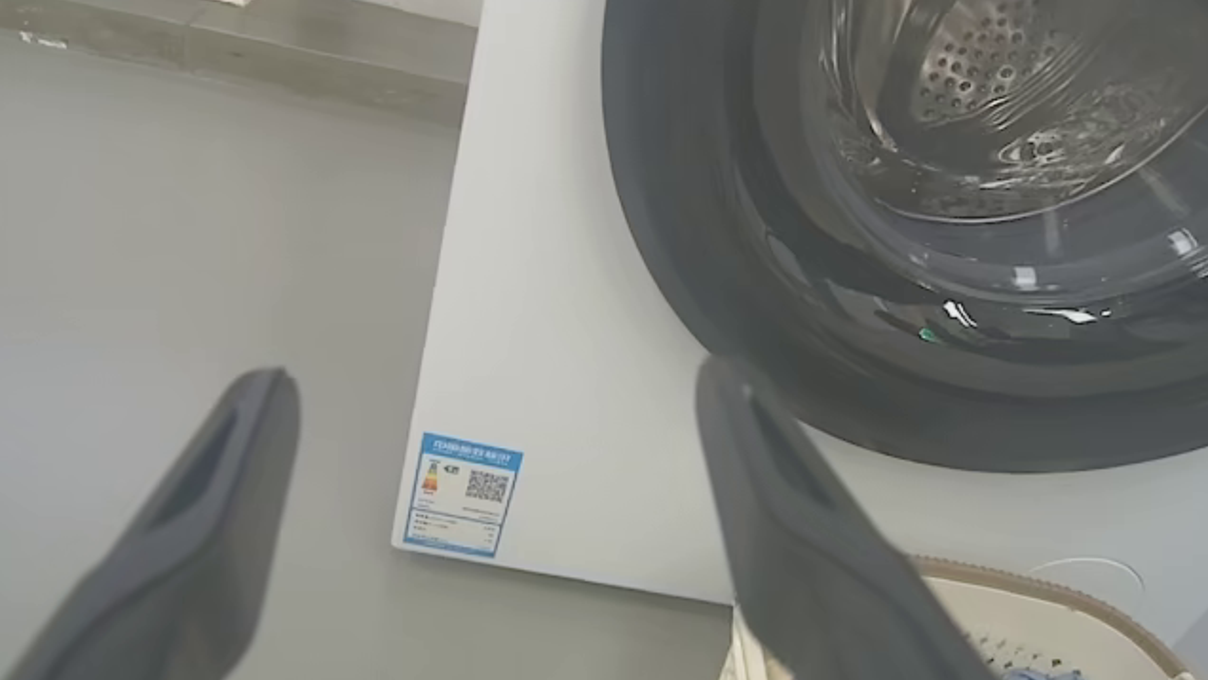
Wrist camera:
Exceeds 3cm in width: the slanted warning sticker at column 470, row 472?

yes

